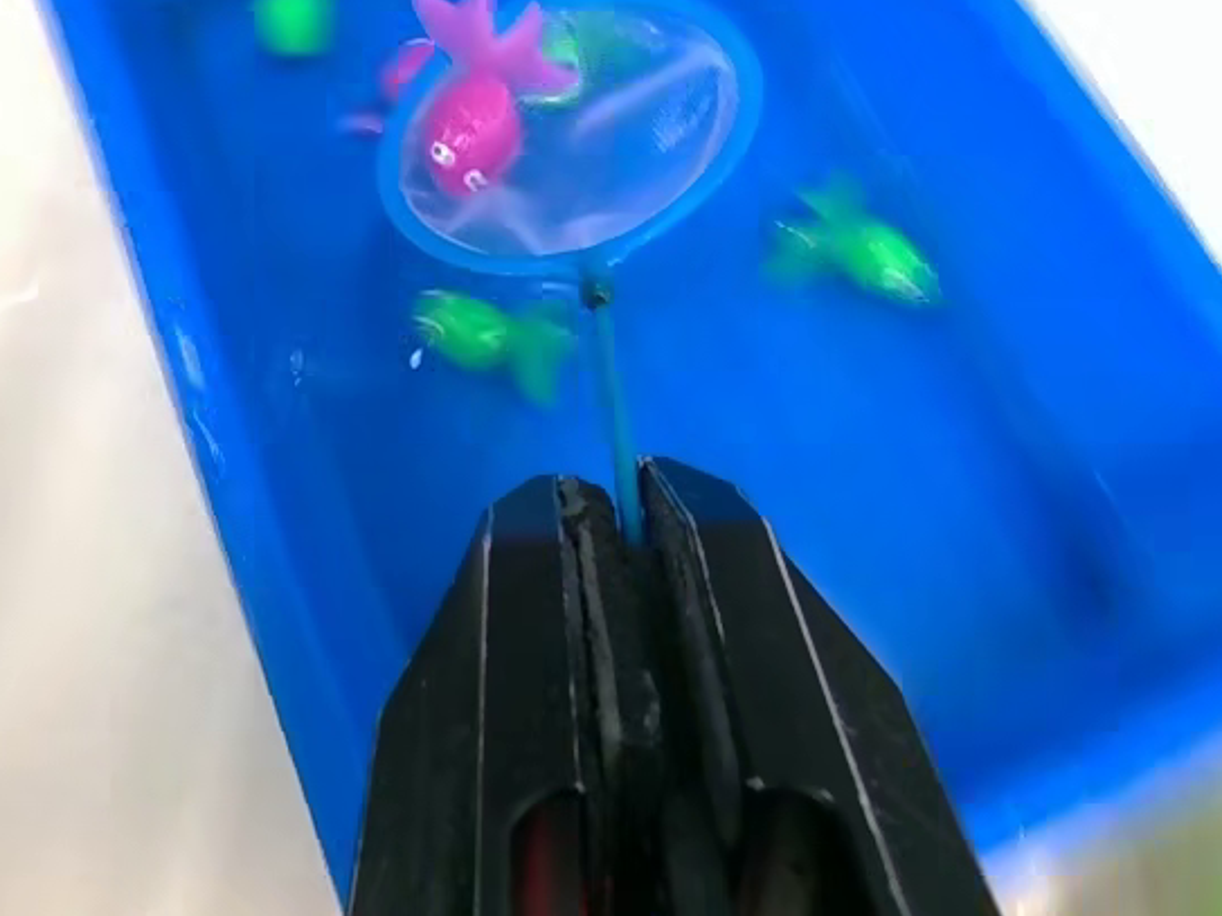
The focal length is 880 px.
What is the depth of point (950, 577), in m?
0.191
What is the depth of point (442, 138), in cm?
18.3
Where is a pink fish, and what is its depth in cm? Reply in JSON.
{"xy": [466, 93], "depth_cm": 18.8}
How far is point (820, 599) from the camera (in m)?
0.067
